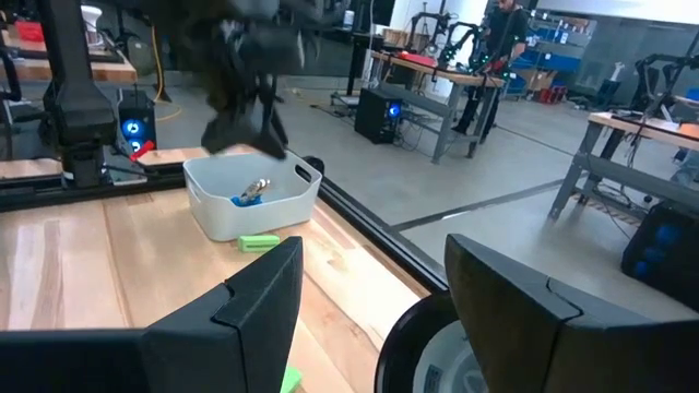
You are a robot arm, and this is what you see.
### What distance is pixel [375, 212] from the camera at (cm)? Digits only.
242

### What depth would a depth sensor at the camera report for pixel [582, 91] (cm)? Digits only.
520

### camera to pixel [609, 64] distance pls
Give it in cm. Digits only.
493

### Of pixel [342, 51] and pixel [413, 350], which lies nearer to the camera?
pixel [413, 350]

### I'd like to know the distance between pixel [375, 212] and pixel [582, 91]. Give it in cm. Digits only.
461

